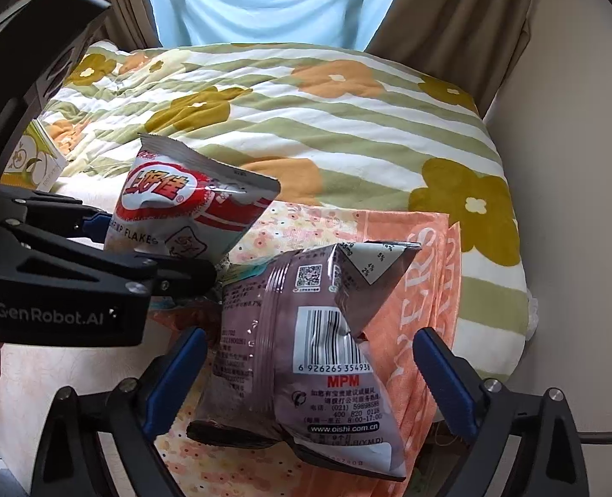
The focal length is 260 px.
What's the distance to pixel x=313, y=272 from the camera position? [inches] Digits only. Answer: 4.0
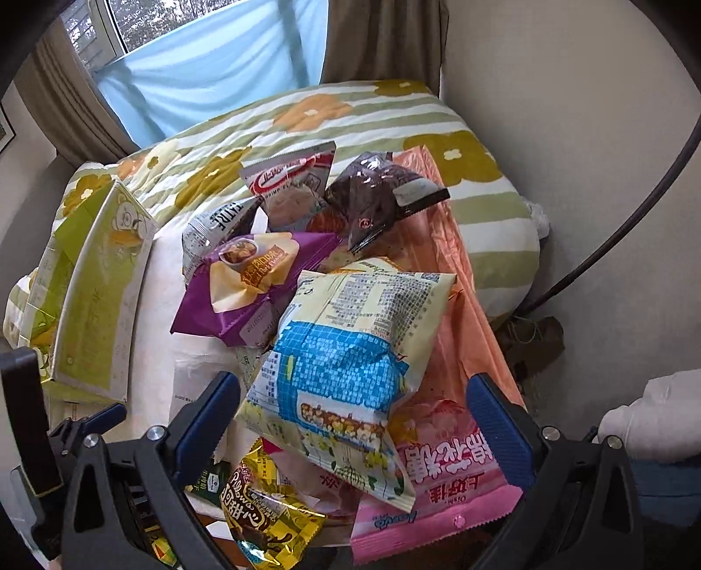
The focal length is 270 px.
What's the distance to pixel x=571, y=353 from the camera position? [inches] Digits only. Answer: 22.7
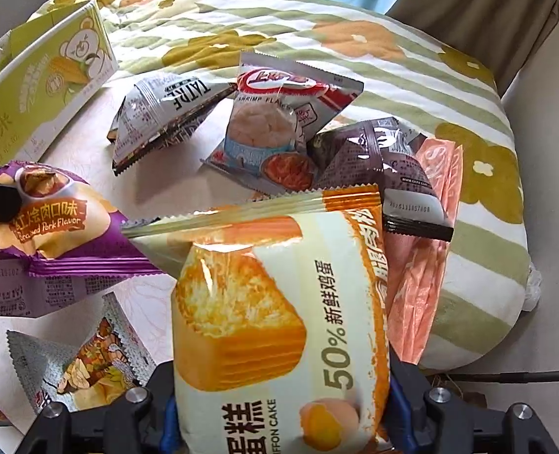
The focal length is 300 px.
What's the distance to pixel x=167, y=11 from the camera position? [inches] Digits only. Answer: 32.9
